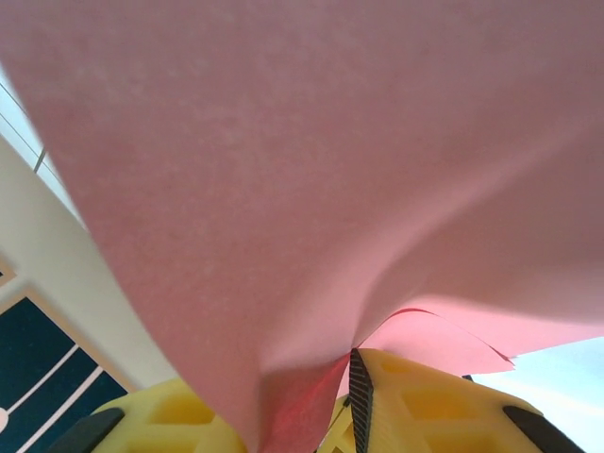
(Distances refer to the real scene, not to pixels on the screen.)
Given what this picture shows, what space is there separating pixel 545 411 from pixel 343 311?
0.081 metres

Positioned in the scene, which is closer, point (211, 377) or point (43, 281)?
point (211, 377)

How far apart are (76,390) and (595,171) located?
0.707 m

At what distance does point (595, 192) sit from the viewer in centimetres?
6.3

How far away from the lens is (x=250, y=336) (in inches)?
2.58

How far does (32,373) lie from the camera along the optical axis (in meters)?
0.546

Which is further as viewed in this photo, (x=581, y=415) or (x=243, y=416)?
(x=581, y=415)

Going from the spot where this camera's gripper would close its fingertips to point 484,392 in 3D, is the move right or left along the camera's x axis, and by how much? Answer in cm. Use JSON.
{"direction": "right", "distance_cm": 3.1}

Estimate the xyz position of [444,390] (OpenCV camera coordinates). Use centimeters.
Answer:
(2.7, 3.0, 7.0)

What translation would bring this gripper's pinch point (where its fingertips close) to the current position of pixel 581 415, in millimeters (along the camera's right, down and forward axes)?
(76, 17, 9)

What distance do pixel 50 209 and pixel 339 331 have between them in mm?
611

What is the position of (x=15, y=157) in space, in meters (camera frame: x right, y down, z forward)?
(-0.411, -0.105, 0.529)

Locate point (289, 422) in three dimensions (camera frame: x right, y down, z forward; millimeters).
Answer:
(-3, 42, 81)

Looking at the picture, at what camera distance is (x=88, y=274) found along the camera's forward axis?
58.5 centimetres

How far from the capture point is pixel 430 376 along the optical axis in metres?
0.073

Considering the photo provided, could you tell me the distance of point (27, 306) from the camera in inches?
21.27

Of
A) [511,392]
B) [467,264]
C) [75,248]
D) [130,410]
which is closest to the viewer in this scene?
[130,410]

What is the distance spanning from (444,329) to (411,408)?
0.051 m

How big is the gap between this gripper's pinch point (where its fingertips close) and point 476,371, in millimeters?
62

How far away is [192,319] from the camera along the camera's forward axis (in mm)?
58

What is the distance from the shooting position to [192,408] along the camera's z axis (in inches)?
2.82

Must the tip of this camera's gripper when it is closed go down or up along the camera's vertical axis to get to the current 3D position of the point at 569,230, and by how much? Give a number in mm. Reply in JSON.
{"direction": "up", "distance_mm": 34}

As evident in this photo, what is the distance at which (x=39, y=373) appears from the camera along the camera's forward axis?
55.0 cm

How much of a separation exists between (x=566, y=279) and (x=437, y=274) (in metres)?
0.028

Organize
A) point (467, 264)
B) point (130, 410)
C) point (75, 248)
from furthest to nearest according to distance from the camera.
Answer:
point (75, 248)
point (467, 264)
point (130, 410)
